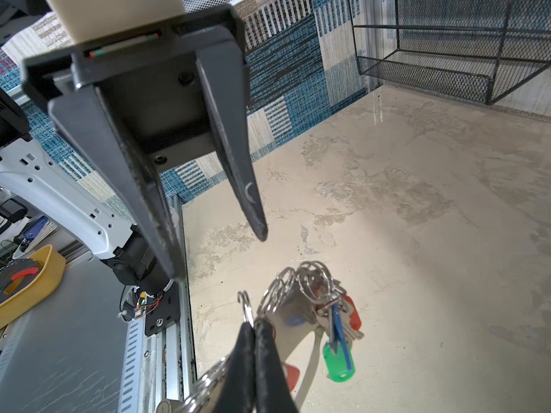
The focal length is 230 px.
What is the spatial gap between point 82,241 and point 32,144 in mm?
153

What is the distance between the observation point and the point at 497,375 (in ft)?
0.859

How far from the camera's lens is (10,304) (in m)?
0.548

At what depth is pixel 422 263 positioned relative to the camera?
356mm

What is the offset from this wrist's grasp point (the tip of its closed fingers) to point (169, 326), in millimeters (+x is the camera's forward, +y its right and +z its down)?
(325, -189, 161)

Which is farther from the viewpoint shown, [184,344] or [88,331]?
[88,331]

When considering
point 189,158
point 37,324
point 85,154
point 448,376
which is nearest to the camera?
point 85,154

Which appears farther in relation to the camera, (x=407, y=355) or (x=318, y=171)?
(x=318, y=171)

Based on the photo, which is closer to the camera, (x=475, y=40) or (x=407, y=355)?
(x=407, y=355)

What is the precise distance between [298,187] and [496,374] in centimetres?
39.4

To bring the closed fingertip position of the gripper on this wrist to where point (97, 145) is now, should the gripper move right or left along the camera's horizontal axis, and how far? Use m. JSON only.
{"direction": "left", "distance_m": 0.059}

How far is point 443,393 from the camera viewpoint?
0.264 meters

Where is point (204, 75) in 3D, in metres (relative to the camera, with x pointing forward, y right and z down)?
(0.096, -0.031, -0.052)

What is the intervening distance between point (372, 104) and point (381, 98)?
0.109 feet

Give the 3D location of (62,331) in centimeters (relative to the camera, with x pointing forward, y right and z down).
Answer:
(49.5, -49.4, 27.1)

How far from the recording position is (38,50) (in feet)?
1.451

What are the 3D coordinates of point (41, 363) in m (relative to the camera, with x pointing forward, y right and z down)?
(0.455, -0.503, 0.316)

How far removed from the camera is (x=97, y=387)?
1.259 ft

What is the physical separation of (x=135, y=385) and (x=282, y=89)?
0.728 meters

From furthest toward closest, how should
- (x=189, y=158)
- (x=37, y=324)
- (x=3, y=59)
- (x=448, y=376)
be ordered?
(x=37, y=324)
(x=3, y=59)
(x=448, y=376)
(x=189, y=158)

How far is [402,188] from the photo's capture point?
455 millimetres

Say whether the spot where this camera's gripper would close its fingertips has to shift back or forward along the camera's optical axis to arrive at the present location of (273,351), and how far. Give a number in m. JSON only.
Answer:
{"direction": "back", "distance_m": 0.018}

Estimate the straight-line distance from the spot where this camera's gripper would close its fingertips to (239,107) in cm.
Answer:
9.0

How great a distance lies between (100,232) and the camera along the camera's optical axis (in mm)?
366

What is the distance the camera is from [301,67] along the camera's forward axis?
677mm

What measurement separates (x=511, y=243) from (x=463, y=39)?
1.364ft

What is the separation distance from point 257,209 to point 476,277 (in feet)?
1.168
